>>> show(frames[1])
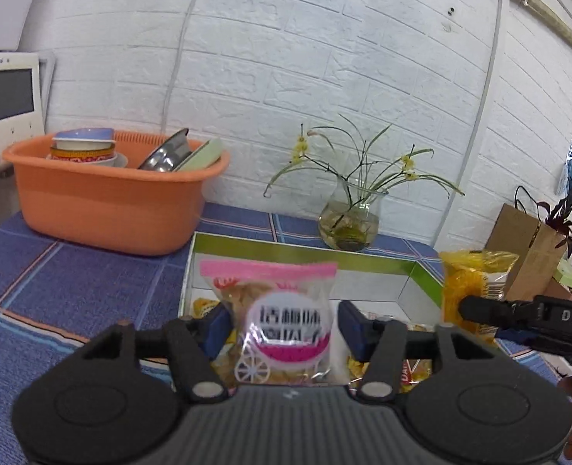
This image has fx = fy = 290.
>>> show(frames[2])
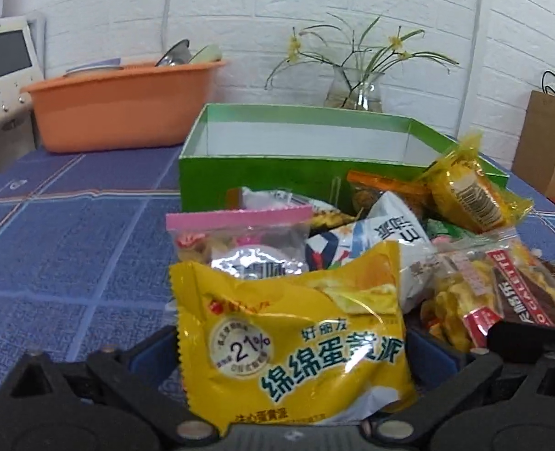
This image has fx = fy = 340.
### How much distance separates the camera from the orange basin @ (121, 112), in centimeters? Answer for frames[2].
41.6

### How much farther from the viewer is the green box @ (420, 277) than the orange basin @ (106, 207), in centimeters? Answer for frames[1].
6.3

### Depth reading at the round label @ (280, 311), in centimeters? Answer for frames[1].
12.9

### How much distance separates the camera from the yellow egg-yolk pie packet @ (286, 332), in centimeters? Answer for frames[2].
12.5

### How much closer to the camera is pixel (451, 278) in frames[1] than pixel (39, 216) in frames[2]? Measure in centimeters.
9.1

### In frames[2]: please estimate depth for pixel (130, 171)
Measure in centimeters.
38.7

